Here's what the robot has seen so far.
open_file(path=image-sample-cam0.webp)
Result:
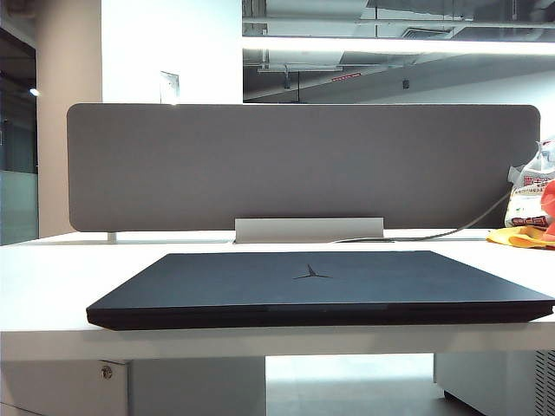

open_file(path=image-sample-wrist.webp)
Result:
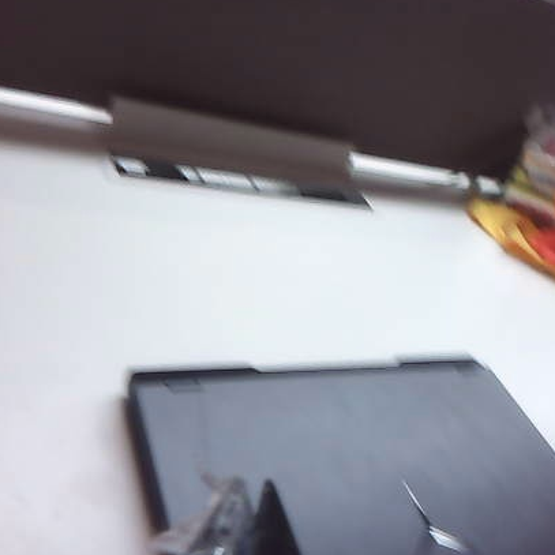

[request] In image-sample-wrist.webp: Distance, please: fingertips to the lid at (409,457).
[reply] 42.2 centimetres from the fingertips.
